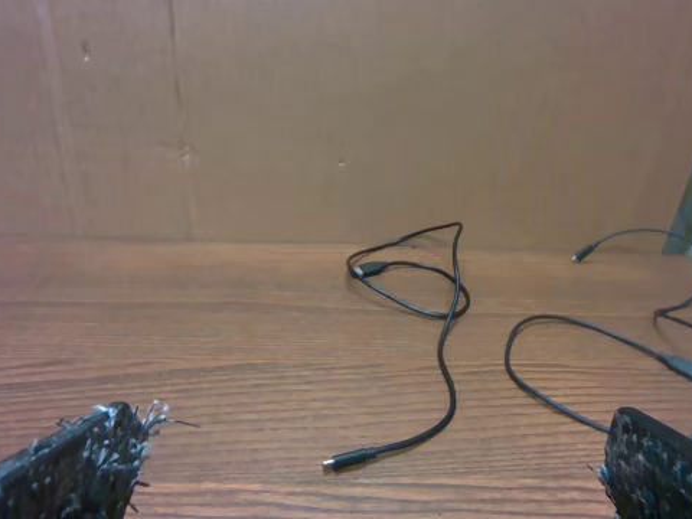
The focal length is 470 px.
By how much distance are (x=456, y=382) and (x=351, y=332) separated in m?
0.11

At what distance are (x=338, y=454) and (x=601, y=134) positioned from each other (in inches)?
19.88

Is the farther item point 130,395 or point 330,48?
point 330,48

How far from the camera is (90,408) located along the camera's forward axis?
356mm

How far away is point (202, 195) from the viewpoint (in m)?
0.62

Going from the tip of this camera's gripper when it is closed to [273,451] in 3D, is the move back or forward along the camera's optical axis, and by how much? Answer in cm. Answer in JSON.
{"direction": "forward", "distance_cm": 22.7}

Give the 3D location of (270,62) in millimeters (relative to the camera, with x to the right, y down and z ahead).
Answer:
(-87, -228, 548)

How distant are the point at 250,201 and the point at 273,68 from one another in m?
0.17

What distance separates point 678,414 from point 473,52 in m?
0.42

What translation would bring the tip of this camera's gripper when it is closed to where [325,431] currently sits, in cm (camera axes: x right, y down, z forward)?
(-2.1, 8.9, 24.4)

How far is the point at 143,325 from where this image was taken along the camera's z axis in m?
0.46

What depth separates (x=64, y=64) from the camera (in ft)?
1.81

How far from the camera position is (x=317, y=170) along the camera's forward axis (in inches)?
23.64

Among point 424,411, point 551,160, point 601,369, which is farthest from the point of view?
point 551,160

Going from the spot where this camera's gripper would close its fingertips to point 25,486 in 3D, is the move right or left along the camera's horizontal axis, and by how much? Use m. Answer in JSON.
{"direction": "left", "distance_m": 0.052}

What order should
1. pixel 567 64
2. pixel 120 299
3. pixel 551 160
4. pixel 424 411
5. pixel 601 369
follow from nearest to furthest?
pixel 424 411
pixel 601 369
pixel 120 299
pixel 567 64
pixel 551 160

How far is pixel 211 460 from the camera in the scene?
0.32 m

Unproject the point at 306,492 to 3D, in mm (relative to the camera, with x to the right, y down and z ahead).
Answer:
(-24, 145, 293)

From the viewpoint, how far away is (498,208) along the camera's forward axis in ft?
2.01

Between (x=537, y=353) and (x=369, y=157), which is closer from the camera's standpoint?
(x=537, y=353)

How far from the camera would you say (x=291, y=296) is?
1.674 feet

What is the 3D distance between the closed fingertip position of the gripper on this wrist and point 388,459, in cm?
24.4

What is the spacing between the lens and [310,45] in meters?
0.54

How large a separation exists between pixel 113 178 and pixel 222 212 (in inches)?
5.46

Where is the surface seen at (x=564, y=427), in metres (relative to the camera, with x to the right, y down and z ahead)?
(0.166, 0.128, 0.342)

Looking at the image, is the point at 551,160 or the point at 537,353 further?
the point at 551,160

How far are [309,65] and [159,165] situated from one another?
8.83 inches
